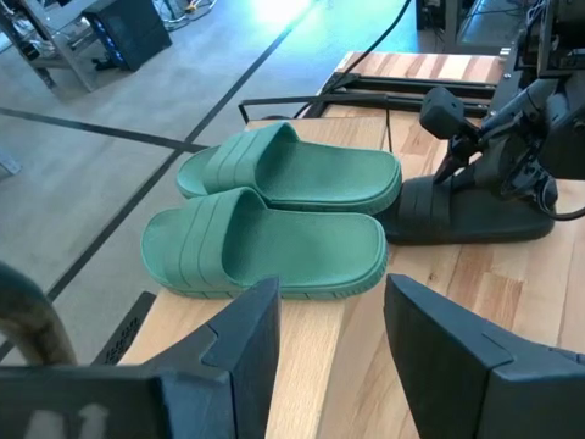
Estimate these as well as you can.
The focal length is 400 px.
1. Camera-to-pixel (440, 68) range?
31.4 inches
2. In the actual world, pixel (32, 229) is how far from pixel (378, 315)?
94.9 inches
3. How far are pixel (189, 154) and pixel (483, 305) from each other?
84.4 inches
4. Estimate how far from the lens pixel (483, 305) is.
18.6 inches
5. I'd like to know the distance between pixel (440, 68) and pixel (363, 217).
22.7 inches
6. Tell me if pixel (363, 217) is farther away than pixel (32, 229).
no
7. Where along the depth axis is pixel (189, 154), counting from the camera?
93.6 inches
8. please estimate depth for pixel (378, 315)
19.7 inches
